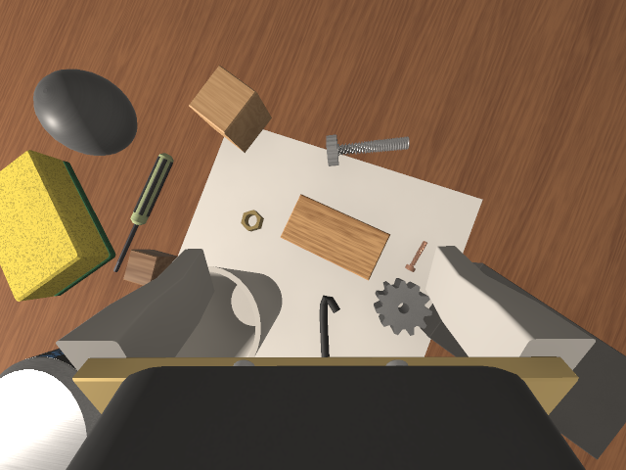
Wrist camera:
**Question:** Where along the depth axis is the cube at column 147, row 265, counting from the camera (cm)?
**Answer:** about 21.3 centimeters

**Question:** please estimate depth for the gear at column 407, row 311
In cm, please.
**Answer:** about 18.6 centimeters

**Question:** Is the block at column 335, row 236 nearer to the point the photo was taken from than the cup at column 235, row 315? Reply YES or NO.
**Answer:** YES

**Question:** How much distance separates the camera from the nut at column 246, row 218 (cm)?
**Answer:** about 22.6 centimeters

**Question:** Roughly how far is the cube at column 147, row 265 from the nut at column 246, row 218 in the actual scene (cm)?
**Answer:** about 8.8 centimeters

